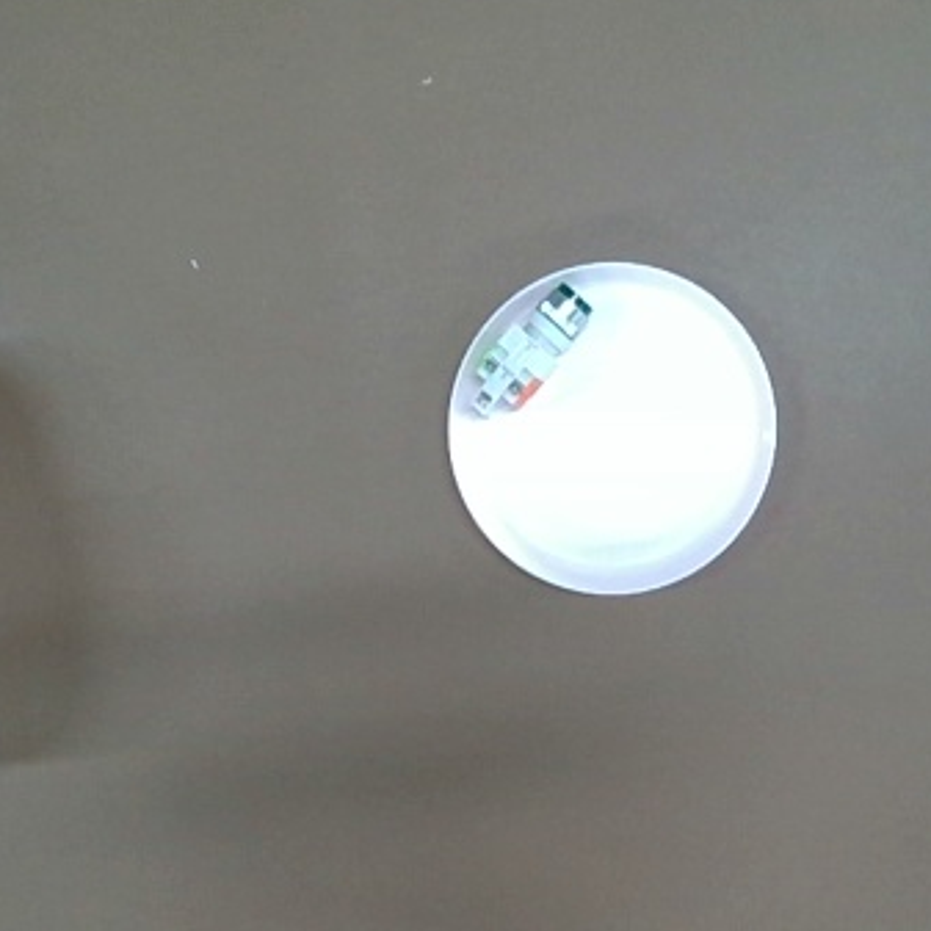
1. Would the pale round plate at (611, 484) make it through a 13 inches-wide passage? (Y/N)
Y
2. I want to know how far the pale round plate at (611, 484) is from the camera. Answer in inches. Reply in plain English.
That's 24.3 inches.
